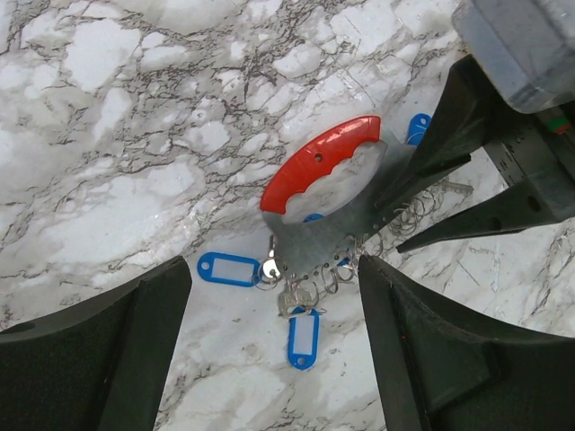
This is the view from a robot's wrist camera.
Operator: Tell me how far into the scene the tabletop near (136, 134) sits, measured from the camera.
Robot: about 25.4 cm
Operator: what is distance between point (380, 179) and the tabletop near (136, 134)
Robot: about 19.0 cm
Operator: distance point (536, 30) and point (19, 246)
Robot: about 29.8 cm
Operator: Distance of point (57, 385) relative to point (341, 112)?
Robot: about 26.2 cm
